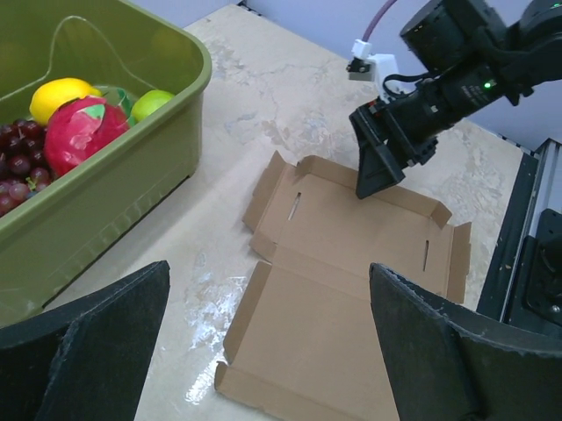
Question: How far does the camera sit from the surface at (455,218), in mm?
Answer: 526

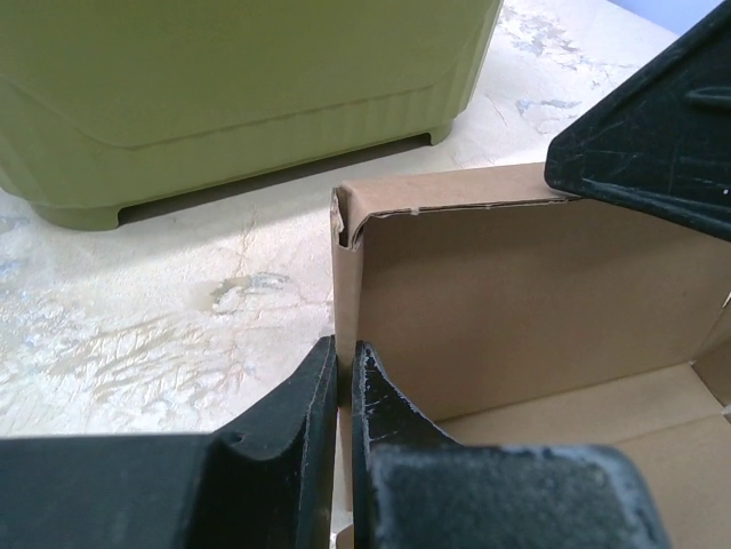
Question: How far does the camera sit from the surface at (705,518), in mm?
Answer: 196

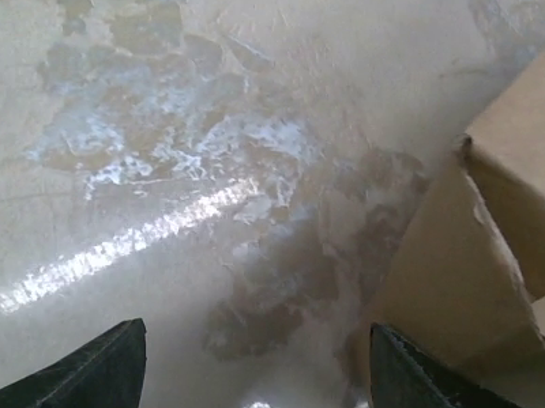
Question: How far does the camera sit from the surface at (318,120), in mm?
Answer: 221

